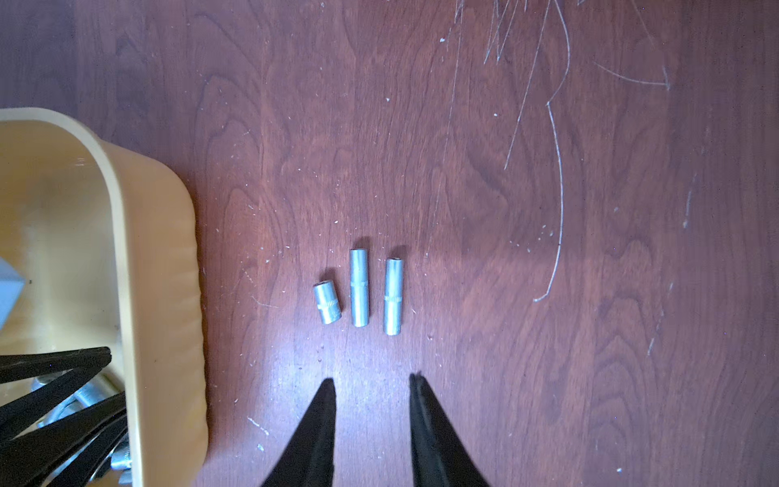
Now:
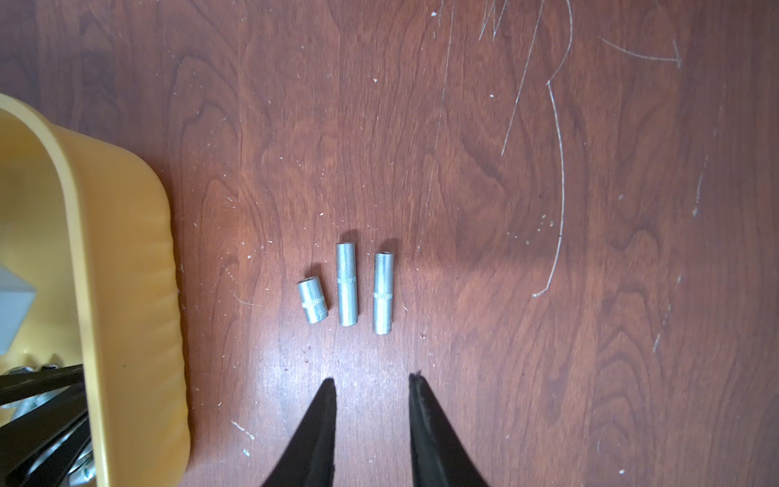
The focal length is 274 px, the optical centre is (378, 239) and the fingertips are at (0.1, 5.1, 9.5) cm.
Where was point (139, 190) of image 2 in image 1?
[169, 198]
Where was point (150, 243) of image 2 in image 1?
[178, 247]
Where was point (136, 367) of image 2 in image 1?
[165, 363]
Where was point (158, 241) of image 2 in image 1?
[185, 245]
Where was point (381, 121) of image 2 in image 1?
[393, 136]
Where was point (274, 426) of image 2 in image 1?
[287, 422]
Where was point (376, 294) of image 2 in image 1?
[386, 297]
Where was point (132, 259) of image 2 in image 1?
[164, 262]
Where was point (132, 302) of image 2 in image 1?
[164, 302]
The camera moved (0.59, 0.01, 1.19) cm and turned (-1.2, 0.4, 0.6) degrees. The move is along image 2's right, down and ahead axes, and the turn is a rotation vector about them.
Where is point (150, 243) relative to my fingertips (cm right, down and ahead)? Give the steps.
Same point in image 1: (178, 247)
Lens distortion: small
Corrected for the turn = (178, 247) rotated by (1.2, -0.4, -0.6) degrees = (175, 243)
Shift in x = 175 - 150 = 25 px
Pixels from centre = 175 - 378 = -203 px
Depth = (focal length * move right - pixels from centre * move ahead) / shift = (274 * 0.59 - (-203) * 1.19) / 25 = (161.66 - (-241.57)) / 25 = 403.23 / 25 = 16.1 cm
Right of the camera = (x - centre x) * depth / focal length = (150 - 378) * 16.1 / 274 = -13.4 cm
Down from the camera = (y - centre y) * depth / focal length = (243 - 239) * 16.1 / 274 = 0.2 cm
Offset = (right, down, depth) - fingertips = (-13.4, 0.2, 16.1) - (0.1, 5.1, 9.5) = (-13.5, -4.9, 6.6) cm
Between the fingers? no
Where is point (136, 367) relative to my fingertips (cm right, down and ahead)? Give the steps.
Same point in image 1: (165, 363)
Lens distortion: small
Corrected for the turn = (165, 363) rotated by (1.2, -0.4, -0.6) degrees = (165, 359)
Shift in x = 165 - 136 = 29 px
Pixels from centre = 165 - 378 = -213 px
Depth = (focal length * move right - pixels from centre * move ahead) / shift = (274 * 0.59 - (-213) * 1.19) / 29 = (161.66 - (-253.47)) / 29 = 415.13 / 29 = 14.3 cm
Right of the camera ~ -12.7 cm
Down from the camera ~ 6.2 cm
Offset = (right, down, depth) - fingertips = (-12.7, 6.2, 14.3) - (0.1, 5.1, 9.5) = (-12.8, 1.1, 4.8) cm
Between the fingers? no
